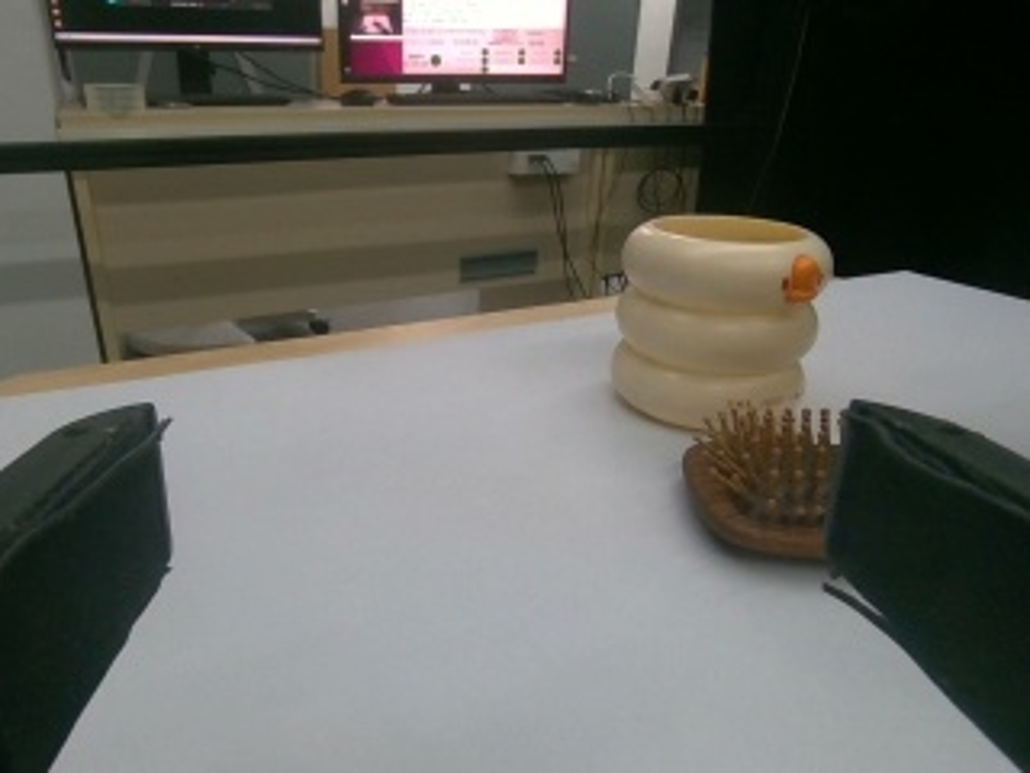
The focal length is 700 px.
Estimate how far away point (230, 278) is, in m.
1.483
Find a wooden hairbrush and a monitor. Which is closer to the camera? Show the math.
Wooden hairbrush: pixel (761, 458), depth ≈ 29.4 cm
Monitor: pixel (445, 43), depth ≈ 177.8 cm
Compare the depths: 29.4 < 177.8
Closer to the camera: wooden hairbrush
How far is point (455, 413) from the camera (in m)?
0.390
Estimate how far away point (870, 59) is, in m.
1.399
